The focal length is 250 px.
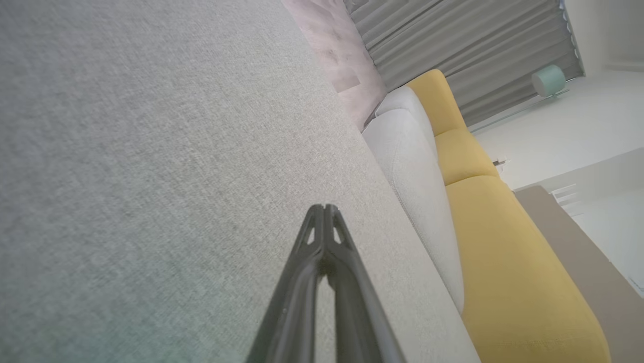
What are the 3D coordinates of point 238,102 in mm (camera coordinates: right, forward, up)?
(-67, 197, 72)

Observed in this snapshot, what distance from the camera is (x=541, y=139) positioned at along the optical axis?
205.3 centimetres

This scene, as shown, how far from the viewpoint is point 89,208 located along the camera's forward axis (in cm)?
10.4

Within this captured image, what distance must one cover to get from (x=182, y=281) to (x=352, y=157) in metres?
0.263

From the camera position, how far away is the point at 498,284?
832 mm

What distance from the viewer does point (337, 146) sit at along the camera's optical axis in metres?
0.316

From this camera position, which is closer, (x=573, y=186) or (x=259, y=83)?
(x=259, y=83)

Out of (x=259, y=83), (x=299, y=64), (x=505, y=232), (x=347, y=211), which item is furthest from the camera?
(x=505, y=232)

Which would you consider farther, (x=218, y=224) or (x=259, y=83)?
(x=259, y=83)

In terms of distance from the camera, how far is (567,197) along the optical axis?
5.116ft

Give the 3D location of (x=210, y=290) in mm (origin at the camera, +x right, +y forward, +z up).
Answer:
(-60, 131, -53)

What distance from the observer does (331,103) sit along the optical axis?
0.359 meters

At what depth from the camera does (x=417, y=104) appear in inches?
83.52

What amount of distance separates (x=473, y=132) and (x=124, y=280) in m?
3.682

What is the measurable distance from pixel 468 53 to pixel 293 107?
3.629m

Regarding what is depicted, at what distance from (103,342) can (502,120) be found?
372.8 cm

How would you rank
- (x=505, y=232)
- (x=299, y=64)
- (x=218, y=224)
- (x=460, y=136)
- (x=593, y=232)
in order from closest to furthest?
(x=218, y=224) → (x=299, y=64) → (x=505, y=232) → (x=593, y=232) → (x=460, y=136)

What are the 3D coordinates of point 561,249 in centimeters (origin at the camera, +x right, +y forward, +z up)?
(114.9, 112.9, -27.4)

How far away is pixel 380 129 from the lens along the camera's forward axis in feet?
3.548

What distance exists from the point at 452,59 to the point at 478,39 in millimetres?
328

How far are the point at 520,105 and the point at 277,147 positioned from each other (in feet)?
12.569

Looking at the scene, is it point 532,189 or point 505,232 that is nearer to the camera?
point 505,232

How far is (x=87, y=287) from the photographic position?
0.314ft
